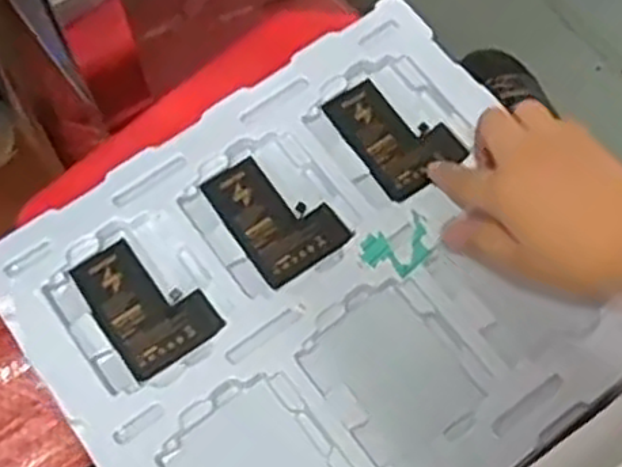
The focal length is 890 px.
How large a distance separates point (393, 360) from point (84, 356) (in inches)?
6.81

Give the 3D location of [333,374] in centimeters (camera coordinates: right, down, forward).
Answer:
(1.3, 7.9, 49.7)

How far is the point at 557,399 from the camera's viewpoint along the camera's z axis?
48.9 centimetres

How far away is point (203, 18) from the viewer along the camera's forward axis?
1.15m

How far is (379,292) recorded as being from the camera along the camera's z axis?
0.52 metres

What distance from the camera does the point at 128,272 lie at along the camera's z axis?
52.1 centimetres

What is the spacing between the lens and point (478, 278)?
51.5 centimetres

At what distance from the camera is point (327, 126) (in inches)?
21.83

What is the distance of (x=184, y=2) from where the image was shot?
44.30 inches

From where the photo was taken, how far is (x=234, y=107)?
21.72 inches

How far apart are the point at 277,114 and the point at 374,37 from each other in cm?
8.5

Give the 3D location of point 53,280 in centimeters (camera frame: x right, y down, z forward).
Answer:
(-14.8, 2.7, 51.3)

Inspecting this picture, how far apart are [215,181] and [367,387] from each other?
0.16 metres

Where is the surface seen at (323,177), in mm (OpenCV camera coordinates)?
(8, -35, 544)

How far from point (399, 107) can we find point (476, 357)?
169 mm

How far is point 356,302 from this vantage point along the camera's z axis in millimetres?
513
